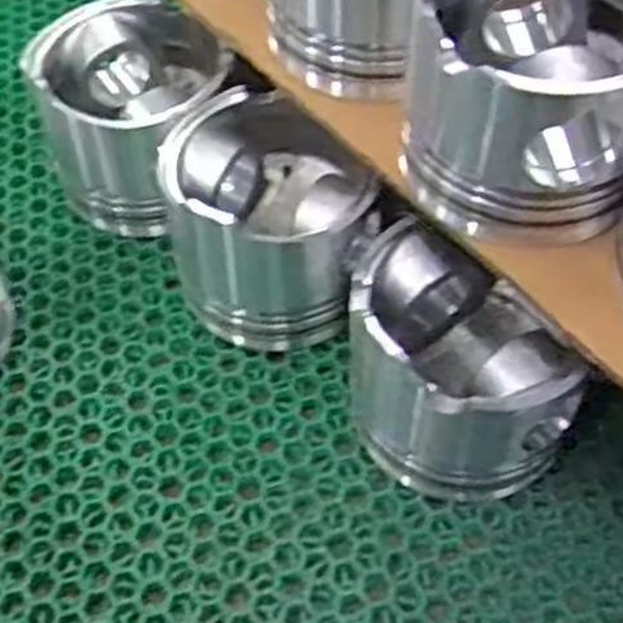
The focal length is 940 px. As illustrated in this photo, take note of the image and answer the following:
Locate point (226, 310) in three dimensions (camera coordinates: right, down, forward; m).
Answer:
(-0.038, -0.001, 0.425)

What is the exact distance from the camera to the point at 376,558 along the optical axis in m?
0.370

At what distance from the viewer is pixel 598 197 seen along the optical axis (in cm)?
32.9

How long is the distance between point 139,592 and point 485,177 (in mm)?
202

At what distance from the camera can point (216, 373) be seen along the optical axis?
16.43 inches

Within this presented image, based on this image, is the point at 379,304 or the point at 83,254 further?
the point at 83,254

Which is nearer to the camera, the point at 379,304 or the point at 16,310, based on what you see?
the point at 379,304

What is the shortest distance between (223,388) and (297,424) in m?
0.037

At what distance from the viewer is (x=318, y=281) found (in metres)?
0.403

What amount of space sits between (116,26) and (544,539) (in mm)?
304

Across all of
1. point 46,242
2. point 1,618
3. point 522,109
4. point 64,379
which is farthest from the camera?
point 46,242

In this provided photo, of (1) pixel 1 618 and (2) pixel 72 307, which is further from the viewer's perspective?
(2) pixel 72 307

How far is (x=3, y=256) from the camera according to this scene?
45.2 centimetres

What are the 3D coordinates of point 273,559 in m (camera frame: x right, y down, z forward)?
(-0.014, 0.095, 0.372)

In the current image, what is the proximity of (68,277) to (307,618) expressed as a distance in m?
0.193

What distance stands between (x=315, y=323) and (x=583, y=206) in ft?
0.466

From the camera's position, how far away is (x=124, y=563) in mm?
371

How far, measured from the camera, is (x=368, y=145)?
1.188 feet

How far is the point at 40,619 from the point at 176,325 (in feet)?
0.443

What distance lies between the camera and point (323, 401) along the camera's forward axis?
1.342ft

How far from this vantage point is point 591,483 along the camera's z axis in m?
0.388

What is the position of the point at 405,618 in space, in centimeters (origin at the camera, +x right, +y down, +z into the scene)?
(3.5, 11.3, 35.8)

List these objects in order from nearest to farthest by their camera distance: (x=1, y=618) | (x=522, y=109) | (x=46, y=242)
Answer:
(x=522, y=109)
(x=1, y=618)
(x=46, y=242)
